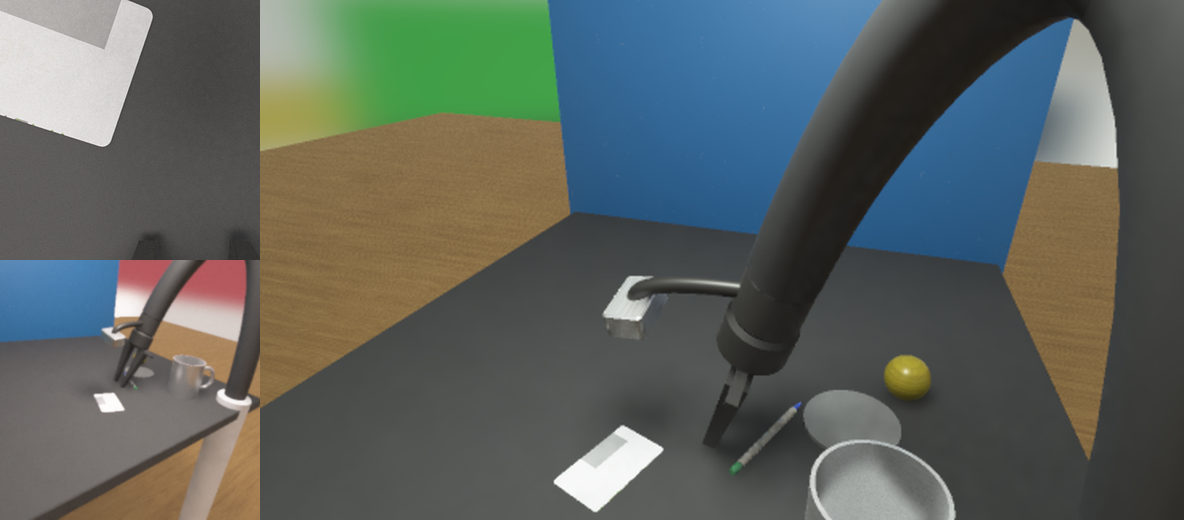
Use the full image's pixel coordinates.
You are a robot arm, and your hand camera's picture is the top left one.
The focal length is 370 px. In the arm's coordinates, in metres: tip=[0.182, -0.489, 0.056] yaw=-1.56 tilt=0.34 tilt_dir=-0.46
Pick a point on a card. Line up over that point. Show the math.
Card: pixel (48, 61)
Where the gripper would land: (189, 244)
Gap right in the picture ≈ -0.053 m
Gap up in the picture ≈ 0.071 m
Picture right, in the arm's axes = (cos(yaw), sin(yaw)) = (cos(-1.56), sin(-1.56)) = (0.011, -1.000)
Picture up, in the arm's axes = (-sin(yaw), cos(yaw)) = (1.000, 0.011)
Move = gap right × picture right + gap up × picture up = -0.053 × (0.011, -1.000) + 0.071 × (1.000, 0.011) = (0.070, 0.054) m
Target = tip + move = (0.182, -0.489) + (0.070, 0.054) = (0.252, -0.435) m
Distance to move = √(0.070² + 0.054²) = 0.088 m
Already lined up (within 0.02 m)? 0.088 ≥ 0.02, so no
